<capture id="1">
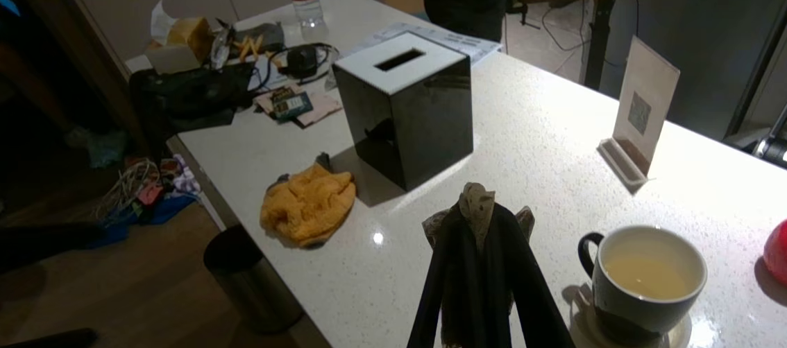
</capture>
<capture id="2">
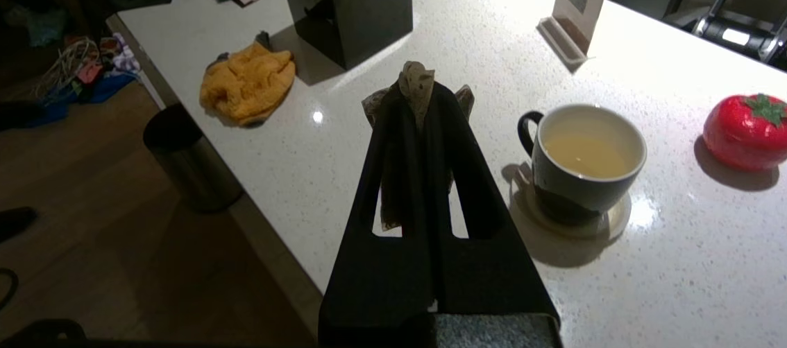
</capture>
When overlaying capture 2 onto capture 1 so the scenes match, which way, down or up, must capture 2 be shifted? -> down
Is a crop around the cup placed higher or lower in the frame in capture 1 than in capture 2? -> lower
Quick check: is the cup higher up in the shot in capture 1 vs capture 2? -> no
